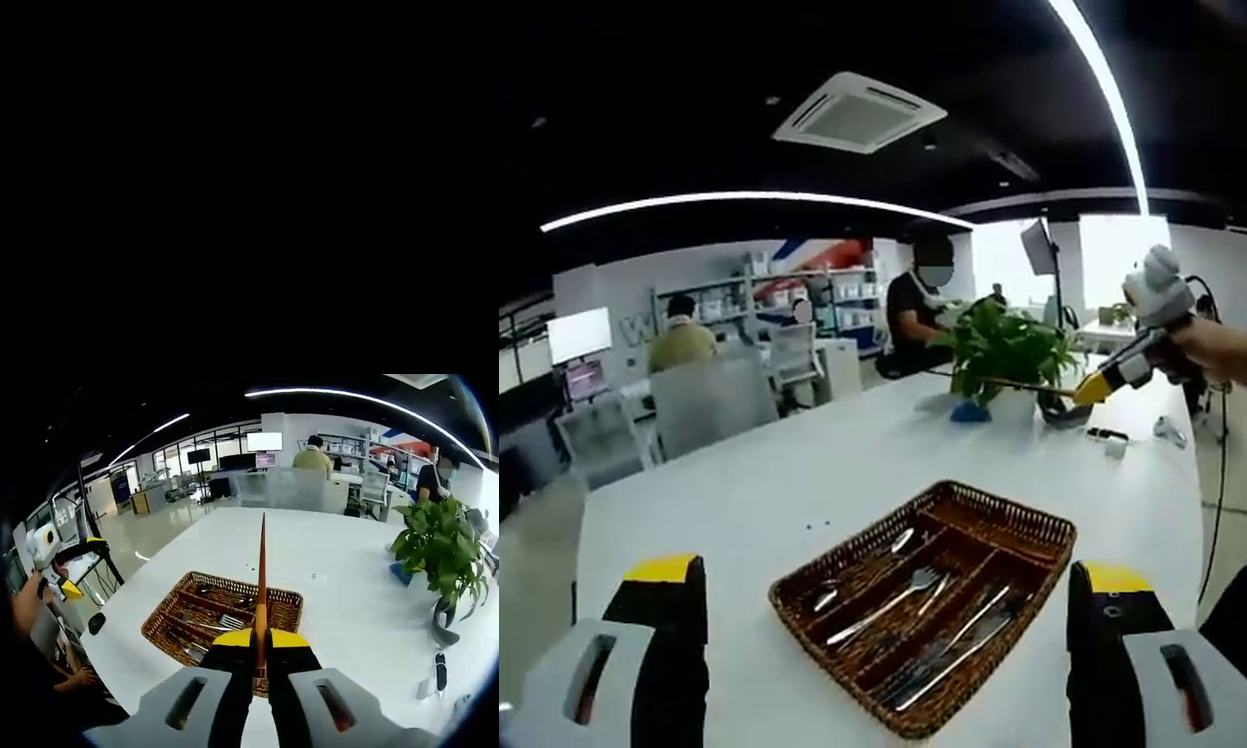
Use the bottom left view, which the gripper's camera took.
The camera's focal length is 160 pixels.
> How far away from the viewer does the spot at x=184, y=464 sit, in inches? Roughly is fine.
About 195 inches
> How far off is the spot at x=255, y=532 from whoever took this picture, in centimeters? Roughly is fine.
About 78 centimeters
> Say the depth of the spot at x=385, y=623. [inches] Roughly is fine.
About 13 inches
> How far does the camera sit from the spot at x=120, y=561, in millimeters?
About 2212 millimeters
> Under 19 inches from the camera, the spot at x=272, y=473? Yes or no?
No
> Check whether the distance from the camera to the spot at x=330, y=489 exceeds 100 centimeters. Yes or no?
Yes
